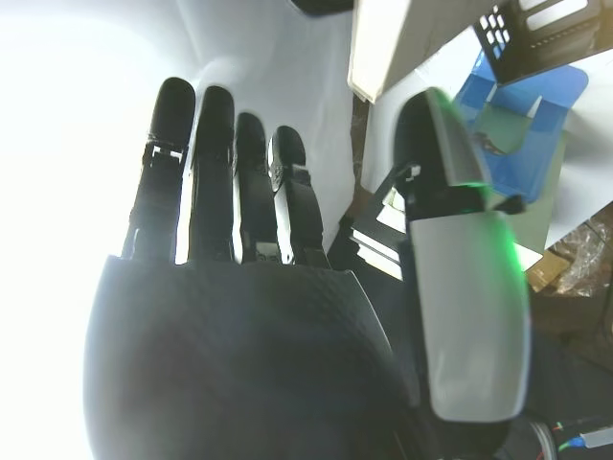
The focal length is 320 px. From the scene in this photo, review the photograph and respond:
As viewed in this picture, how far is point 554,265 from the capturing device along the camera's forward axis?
1.03 meters

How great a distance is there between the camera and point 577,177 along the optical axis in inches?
18.68

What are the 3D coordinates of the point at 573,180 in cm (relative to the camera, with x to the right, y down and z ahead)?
(39.6, -11.1, 48.1)

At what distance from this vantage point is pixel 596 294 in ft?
3.07

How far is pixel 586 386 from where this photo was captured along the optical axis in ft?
2.77

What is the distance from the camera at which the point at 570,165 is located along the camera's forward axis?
46.5 centimetres

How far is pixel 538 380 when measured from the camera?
86.0 cm

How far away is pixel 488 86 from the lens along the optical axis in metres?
0.42

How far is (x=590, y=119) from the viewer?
0.40m

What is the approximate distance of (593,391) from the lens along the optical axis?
0.84 metres

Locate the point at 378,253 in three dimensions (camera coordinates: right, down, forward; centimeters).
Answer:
(9.8, 0.1, 50.7)
